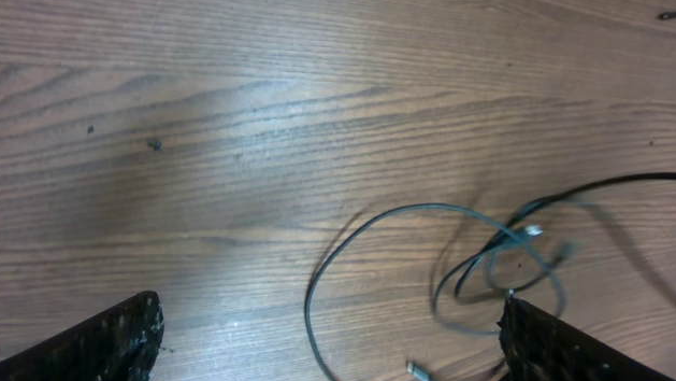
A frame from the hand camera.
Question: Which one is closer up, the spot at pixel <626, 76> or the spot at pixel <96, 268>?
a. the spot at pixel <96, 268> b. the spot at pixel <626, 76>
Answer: a. the spot at pixel <96, 268>

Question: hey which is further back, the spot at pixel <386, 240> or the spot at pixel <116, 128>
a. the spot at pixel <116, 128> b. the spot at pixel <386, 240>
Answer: b. the spot at pixel <386, 240>

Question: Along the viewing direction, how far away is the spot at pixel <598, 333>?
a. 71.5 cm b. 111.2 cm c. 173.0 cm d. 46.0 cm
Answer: d. 46.0 cm

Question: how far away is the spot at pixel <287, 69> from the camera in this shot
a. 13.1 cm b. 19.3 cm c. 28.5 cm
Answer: c. 28.5 cm

